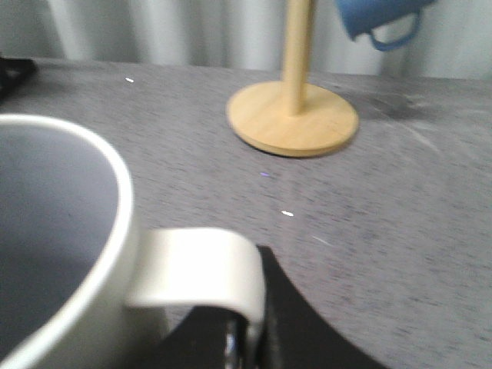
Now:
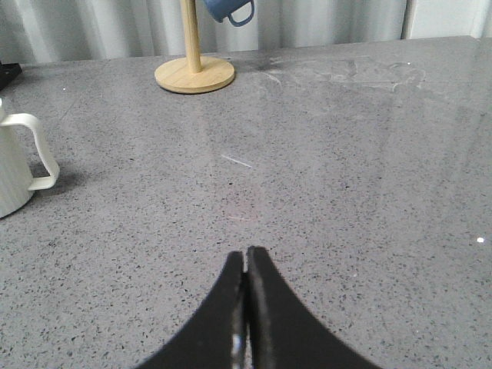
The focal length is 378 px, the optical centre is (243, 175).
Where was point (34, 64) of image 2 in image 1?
[56, 61]
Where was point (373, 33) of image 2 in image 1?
out of view
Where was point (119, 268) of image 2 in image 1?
out of view
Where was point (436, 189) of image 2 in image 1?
out of view
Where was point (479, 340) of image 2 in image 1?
out of view
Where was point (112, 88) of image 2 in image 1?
[161, 123]
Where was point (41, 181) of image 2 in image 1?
out of view
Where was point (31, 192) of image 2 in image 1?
out of view
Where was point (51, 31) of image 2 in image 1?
[84, 15]
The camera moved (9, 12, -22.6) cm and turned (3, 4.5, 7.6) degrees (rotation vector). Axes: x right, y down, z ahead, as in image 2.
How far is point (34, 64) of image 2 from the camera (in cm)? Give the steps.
Match in image 1: (56, 61)
Lens distortion: small
Without the rotation = (56, 61) rotated by (-3, -4.5, -7.6) degrees = (7, 106)
Shift in y = 106 − 64 = 42 px
Pixels from centre = 106 − 175 = -69 px
Depth = (focal length × move down − pixels from centre × move ahead) / shift = (378 × 12 − (-69) × (-22.6)) / 42 = (4536 − 1559.4) / 42 = 2976.6 / 42 = 70.9 cm
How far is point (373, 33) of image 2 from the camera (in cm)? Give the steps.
Match in image 1: out of view, so can't triangulate
Estimated depth ≈ 73.4 cm
